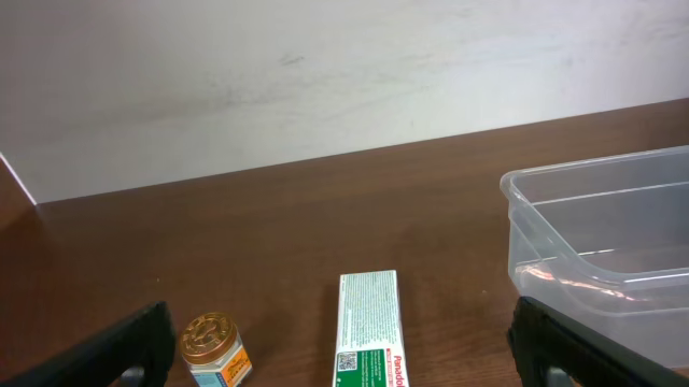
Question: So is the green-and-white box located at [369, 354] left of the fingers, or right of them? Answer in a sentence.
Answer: To center on the green-and-white box located at [369, 354], the arm must translate right.

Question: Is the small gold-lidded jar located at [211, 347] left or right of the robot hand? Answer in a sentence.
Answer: With the gripper as reference, the small gold-lidded jar located at [211, 347] sits to the left.

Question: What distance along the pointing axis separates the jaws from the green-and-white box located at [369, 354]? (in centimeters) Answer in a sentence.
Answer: Along where the gripper points, the separation between its tips and the green-and-white box located at [369, 354] is 9.9 cm.

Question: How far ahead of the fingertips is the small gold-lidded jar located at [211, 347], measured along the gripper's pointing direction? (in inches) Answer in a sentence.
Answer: The gripper's remaining advance to be level with the small gold-lidded jar located at [211, 347] is 3.8 in.

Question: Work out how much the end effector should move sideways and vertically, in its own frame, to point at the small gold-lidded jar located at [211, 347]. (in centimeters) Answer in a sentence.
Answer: To line the gripper up with the small gold-lidded jar located at [211, 347] in its own frame, it should move 9.2 cm to the left and 12.7 cm down.

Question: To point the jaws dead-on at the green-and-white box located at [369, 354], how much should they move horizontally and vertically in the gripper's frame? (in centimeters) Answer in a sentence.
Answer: The sideways and vertical offset from the gripper's axis to the green-and-white box located at [369, 354] is 1.7 cm to the right and 13.5 cm down.

